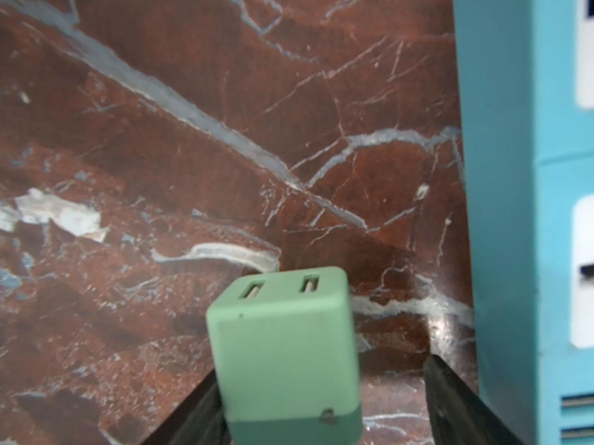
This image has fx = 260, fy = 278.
For a vector drawn from the blue power strip to the plug in image coordinates, does its horizontal component point left or right?
left
If you slide a card upward over the picture from the bottom, which of the plug or the blue power strip disappears sooner?
the plug
Taking min over x of the image's centre point and the blue power strip, which would be picked, the object or the centre?
the centre
Starting a slow downward pan at the top of the picture, which would a viewer see before the other: the blue power strip or the plug?
the blue power strip
